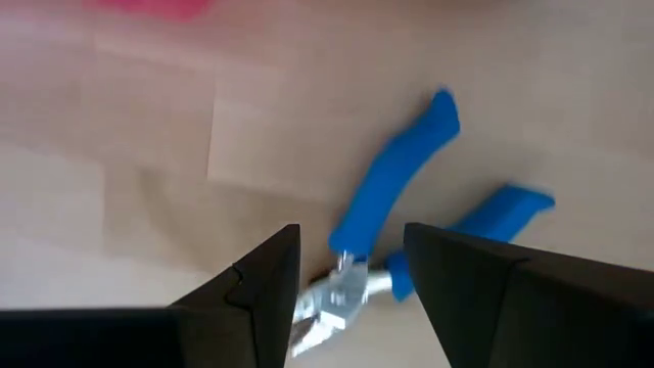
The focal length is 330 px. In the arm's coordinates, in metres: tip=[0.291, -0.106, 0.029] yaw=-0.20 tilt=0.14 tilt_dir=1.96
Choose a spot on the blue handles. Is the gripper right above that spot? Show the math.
Blue handles: pixel (401, 179)
Spot straight below the gripper: (356, 206)
Error right in the picture ≈ 0.019 m
Error up in the picture ≈ 0.013 m
Picture right, in the arm's axes = (cos(yaw), sin(yaw)) = (cos(-0.20), sin(-0.20)) = (0.980, -0.199)
Picture up, in the arm's axes = (-sin(yaw), cos(yaw)) = (0.199, 0.980)
Move = error right * picture right + error up * picture up = 0.019 * (0.980, -0.199) + 0.013 * (0.199, 0.980) = (0.021, 0.009) m
New position = tip + move = (0.291, -0.106) + (0.021, 0.009) = (0.312, -0.097) m
Distance to move = sqrt(0.021^2 + 0.009^2) = 0.023 m
Lined up (within 0.02 m)? 0.023 >= 0.02, so no
